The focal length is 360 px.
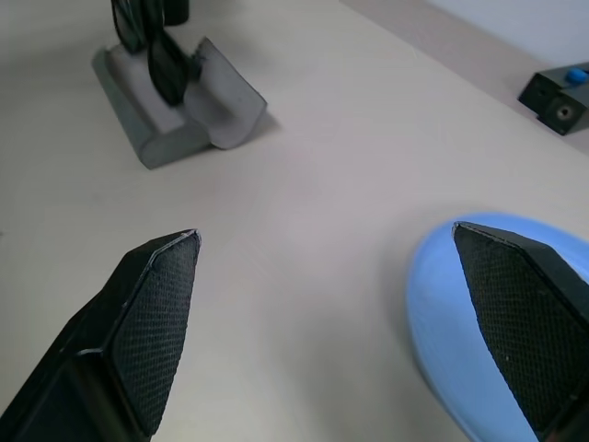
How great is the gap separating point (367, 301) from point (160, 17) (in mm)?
274

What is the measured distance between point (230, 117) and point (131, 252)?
281 mm

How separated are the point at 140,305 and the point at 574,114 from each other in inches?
20.19

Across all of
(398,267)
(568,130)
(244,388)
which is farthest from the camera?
(568,130)

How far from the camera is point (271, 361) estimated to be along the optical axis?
0.212 metres

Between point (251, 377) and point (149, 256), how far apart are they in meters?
0.154

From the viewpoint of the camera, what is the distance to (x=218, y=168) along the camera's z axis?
315 millimetres

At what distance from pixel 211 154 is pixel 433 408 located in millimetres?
256

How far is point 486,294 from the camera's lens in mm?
85

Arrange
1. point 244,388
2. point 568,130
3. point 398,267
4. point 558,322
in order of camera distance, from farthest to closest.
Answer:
point 568,130
point 398,267
point 244,388
point 558,322

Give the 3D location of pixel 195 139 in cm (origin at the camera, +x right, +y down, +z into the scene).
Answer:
(-8.2, -6.9, 31.1)

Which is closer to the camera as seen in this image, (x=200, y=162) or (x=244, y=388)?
(x=244, y=388)

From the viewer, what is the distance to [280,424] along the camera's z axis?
192 millimetres

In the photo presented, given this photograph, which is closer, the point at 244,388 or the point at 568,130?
the point at 244,388

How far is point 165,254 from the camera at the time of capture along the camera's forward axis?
0.079 meters

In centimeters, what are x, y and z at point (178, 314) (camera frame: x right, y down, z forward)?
(-2.6, 2.2, 8.4)

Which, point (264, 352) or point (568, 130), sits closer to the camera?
point (264, 352)

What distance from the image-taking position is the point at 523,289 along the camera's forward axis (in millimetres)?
72

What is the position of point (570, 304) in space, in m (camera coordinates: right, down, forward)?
(0.048, 0.014, 0.061)

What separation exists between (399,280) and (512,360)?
18.5 cm

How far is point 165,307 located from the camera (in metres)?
0.076

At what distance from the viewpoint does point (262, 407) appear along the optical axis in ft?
0.640

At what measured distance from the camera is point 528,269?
71 mm
